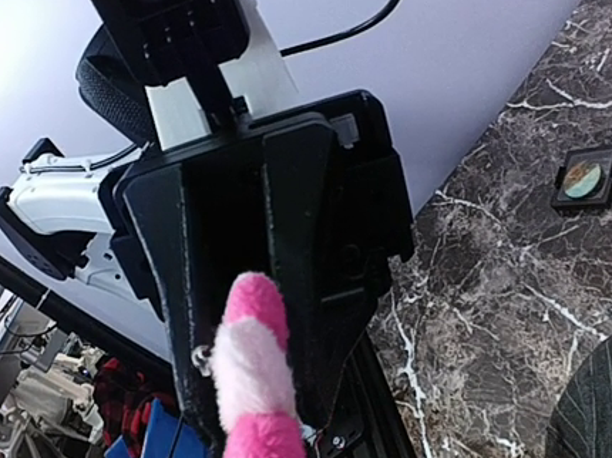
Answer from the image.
depth check: pixel 562,438 beyond pixel 508,114? (yes/no)
No.
how far is it pixel 39,393 to pixel 88,330
Around 221.0 centimetres.
Work out how far pixel 88,330 is from the camera's viewpoint.
Around 73.3 centimetres.
Is pixel 313,209 at a shallower depth than pixel 39,393? (yes/no)
Yes.
From this vantage point, how far off is pixel 524,333?
Around 40.4 centimetres.
Quick check: how far is pixel 524,333 from pixel 562,438?
Around 16.1 centimetres.
How far from the camera would you say pixel 3,56 is?
Around 55.6 centimetres.
